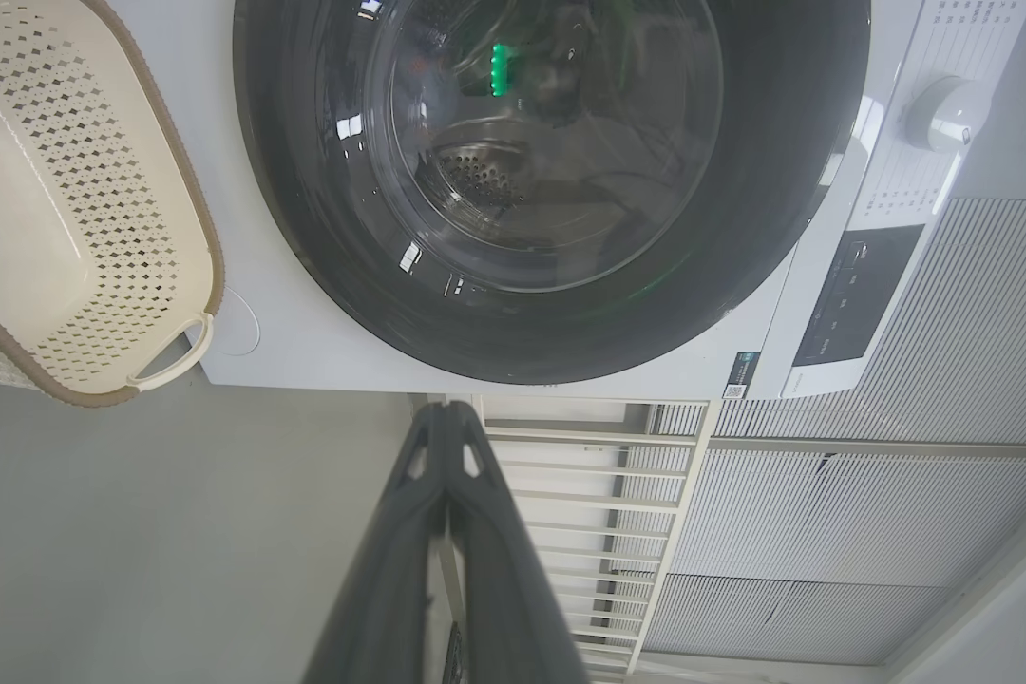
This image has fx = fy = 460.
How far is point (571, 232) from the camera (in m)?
0.430
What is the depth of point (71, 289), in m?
0.429
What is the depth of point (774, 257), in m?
0.358
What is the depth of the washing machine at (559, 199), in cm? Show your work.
True span ≈ 64.6 cm
Edges: (206, 199), (944, 199)
Apparent span = 944 − 206 = 738 px
Depth = focal length × true span / apparent span = 460 × 64.6 / 738 = 40.3 cm
